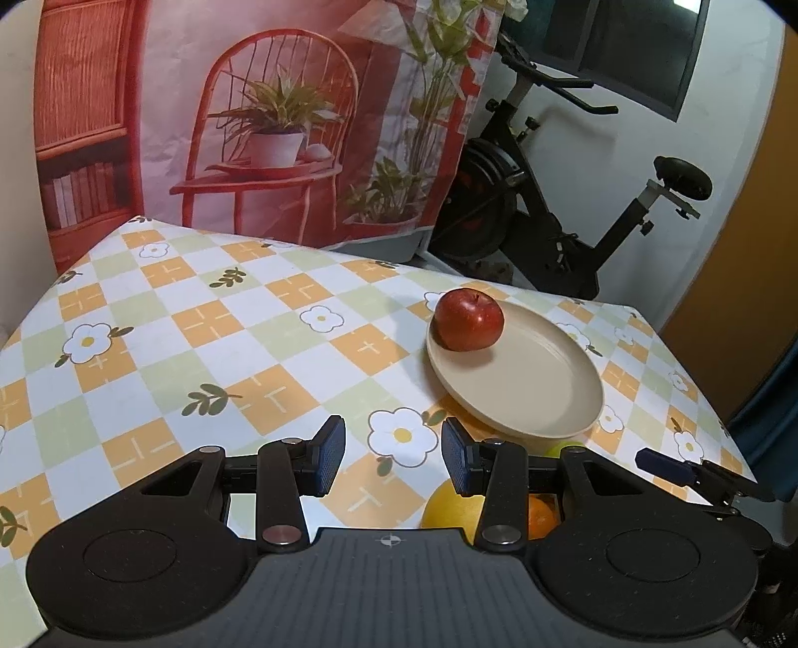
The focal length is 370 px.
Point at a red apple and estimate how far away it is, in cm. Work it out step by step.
Position in the image: (469, 320)
Opposite edges: (433, 319), (503, 319)
Span in the image = 503 - 433 = 70 px
True span ≈ 6.9 cm
Distance = focal length · true span / span in the image = 370 · 6.9 / 70 = 36.5 cm
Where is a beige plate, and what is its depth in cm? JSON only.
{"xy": [533, 383], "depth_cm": 35.9}
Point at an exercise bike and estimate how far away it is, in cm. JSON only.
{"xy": [480, 219], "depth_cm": 132.8}
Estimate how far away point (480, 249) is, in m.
1.387
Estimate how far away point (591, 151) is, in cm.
117.4
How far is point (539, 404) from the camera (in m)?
0.337
